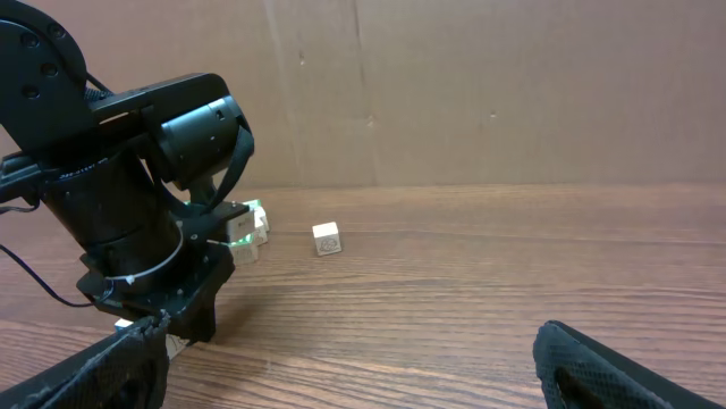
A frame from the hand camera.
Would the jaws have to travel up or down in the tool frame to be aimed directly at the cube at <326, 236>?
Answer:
Down
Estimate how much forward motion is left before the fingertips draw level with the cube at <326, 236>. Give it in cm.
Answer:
32.8cm
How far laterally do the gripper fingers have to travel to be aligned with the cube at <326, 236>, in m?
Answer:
Left: 0.044m
